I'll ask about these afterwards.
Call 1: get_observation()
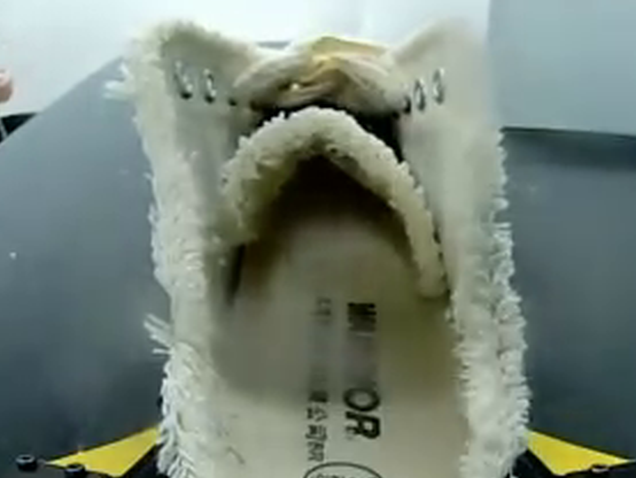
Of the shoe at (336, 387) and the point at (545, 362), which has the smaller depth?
the shoe at (336, 387)
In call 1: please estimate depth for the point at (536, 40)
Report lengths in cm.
around 32.9 centimetres
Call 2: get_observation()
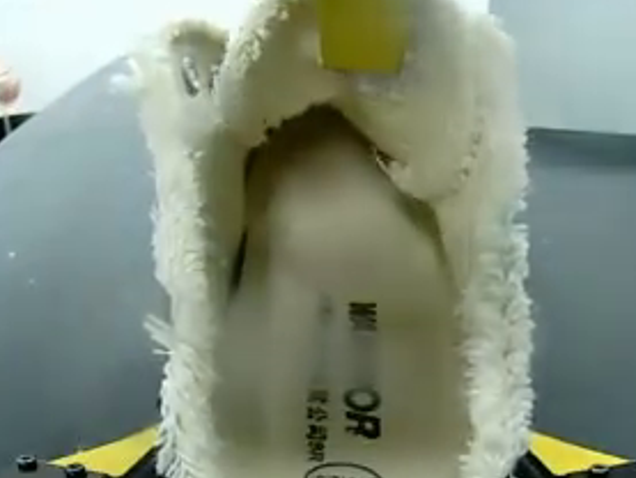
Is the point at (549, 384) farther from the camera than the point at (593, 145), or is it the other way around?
the point at (593, 145)
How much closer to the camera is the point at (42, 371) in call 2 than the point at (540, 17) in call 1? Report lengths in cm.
17.4 centimetres
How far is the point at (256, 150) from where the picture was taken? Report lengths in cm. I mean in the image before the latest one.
around 12.2 centimetres
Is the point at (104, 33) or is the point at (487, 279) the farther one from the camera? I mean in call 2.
the point at (104, 33)
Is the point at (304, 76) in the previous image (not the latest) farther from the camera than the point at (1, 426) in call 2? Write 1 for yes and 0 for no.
1
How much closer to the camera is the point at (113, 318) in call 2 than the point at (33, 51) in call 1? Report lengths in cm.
119.9 centimetres
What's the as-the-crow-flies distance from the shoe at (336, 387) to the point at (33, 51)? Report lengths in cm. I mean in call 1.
around 173.0 centimetres
